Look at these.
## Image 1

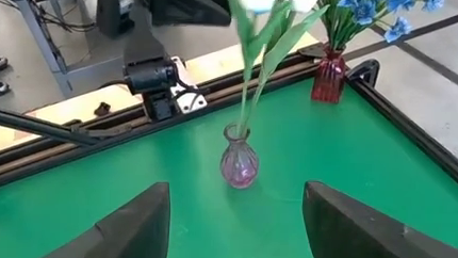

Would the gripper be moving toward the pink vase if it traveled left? no
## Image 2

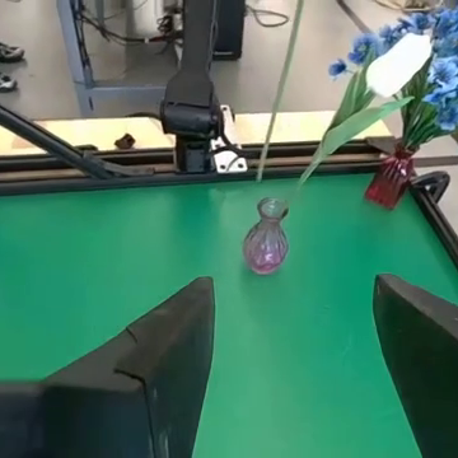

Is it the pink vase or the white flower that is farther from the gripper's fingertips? pink vase
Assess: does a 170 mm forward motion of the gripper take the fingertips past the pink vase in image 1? no
